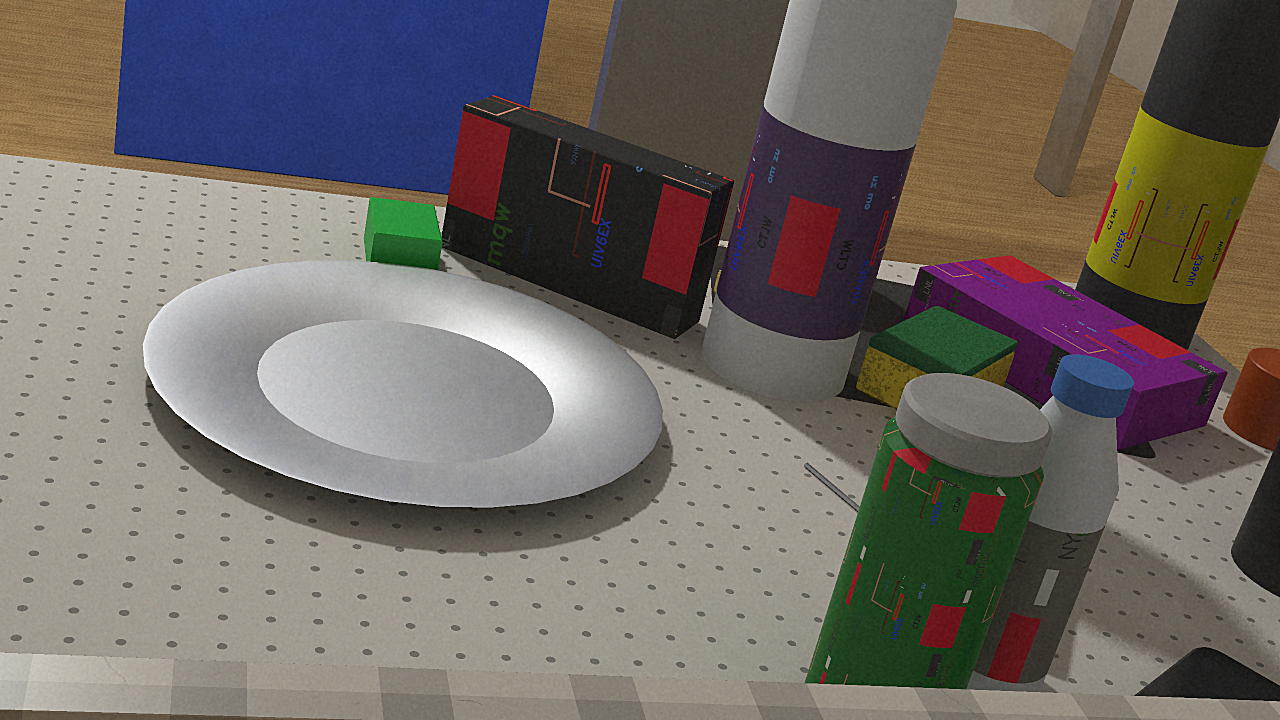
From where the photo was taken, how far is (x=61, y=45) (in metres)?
3.419

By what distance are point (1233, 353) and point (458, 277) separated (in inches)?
104.10

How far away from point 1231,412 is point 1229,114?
0.637 ft

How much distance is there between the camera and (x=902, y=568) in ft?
1.968

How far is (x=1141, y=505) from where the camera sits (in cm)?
89.5

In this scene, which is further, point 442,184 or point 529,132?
point 442,184

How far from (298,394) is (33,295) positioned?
16.3 cm

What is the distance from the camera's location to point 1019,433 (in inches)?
23.06

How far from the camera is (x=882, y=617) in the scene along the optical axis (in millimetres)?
610

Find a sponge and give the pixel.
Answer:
(932,352)

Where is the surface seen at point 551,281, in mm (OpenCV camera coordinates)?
(-55, -49, 988)

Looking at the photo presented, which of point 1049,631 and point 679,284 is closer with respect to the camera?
point 1049,631

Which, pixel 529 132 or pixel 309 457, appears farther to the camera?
pixel 529 132

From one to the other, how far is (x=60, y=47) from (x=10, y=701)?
10.919ft

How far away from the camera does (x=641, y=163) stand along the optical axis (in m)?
0.946

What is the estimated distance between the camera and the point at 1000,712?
429 mm

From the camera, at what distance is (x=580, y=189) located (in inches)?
37.78

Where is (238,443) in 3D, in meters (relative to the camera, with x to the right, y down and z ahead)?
(-0.182, 0.038, 0.724)
